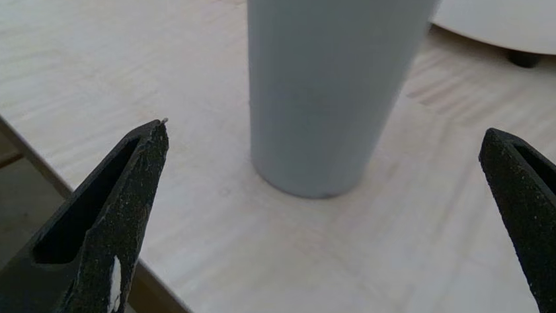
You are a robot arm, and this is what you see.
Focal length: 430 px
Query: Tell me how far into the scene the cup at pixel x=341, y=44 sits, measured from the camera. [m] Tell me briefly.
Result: 0.150 m from the camera.
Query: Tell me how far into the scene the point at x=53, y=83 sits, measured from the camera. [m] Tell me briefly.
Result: About 0.257 m from the camera.
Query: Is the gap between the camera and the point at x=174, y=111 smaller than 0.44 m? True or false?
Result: True
